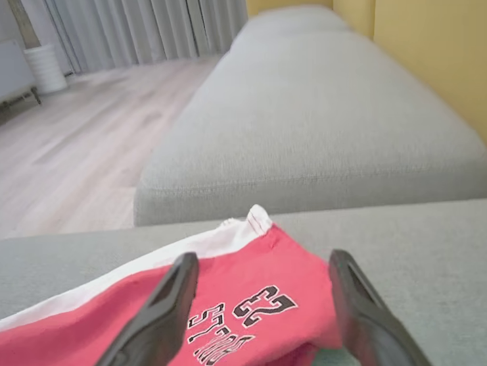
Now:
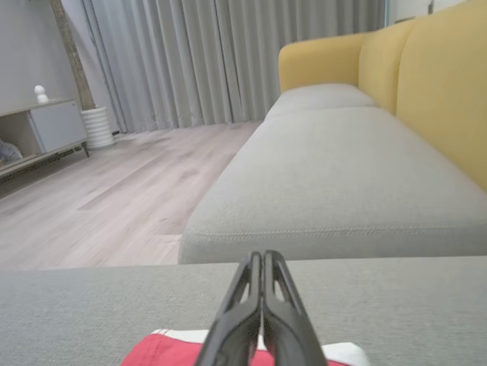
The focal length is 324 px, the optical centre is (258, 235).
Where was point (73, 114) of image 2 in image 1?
[15, 55]
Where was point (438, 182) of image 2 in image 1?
[419, 116]
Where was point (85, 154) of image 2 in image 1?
[35, 100]
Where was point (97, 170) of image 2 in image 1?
[51, 118]
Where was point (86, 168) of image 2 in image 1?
[38, 116]
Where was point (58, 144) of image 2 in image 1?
[3, 91]
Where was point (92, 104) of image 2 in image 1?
[37, 41]
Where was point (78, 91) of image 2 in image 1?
[18, 27]
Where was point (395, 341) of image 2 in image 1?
hidden
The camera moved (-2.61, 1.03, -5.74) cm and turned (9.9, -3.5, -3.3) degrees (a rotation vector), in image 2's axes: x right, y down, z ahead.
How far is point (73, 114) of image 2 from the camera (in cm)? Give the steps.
In image 1: (15, 55)
Lens distortion: too large to triangulate
Depth by eye ≈ 260.4 cm
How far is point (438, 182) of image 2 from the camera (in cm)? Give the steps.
In image 1: (419, 116)
Lens distortion: small
Without the rotation = (419, 116) rotated by (-9.9, 3.5, 3.3) degrees = (442, 183)
Shift in x = 442 - 438 = 4 px, too small to triangulate
Depth by eye ≈ 58.1 cm
